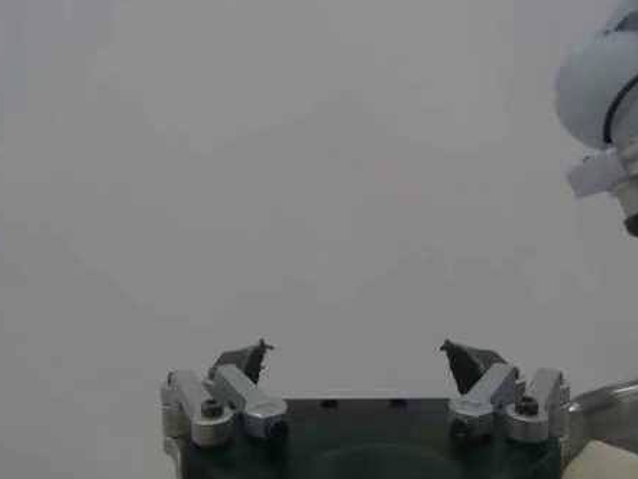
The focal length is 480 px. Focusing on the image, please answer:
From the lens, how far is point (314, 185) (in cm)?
63.2

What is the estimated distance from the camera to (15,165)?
0.616m

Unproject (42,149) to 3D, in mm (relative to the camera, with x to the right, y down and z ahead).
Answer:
(-355, -115, 617)

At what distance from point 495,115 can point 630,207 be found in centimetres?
32.7

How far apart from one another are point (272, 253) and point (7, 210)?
344 mm

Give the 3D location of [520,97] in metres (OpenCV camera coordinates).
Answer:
(0.280, -0.197, 0.653)

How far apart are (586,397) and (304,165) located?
41.6 cm

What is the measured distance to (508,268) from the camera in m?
0.622

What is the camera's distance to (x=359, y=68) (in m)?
0.640

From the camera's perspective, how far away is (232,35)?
2.055 ft

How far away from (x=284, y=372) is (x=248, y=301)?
10.3cm

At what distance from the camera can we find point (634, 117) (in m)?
0.329

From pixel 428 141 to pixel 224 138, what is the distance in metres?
0.273

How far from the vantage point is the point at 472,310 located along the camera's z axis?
61.5 cm

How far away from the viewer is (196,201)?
62.5 centimetres

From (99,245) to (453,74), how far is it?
0.525 m

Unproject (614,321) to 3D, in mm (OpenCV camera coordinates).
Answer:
(388, 108, 610)

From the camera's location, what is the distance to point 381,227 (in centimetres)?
63.1
